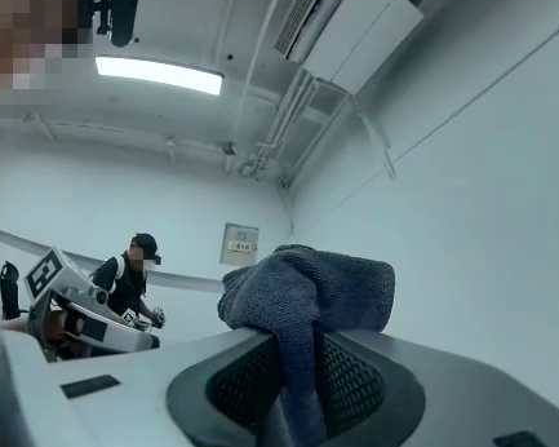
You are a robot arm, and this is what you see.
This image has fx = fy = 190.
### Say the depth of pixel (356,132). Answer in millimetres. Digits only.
1674

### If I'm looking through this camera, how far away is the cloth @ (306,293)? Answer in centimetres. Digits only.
9.5

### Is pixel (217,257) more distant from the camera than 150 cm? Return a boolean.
true

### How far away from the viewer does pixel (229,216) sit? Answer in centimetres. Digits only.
266.2

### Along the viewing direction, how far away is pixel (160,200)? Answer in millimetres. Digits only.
2412

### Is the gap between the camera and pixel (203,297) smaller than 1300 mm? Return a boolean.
false

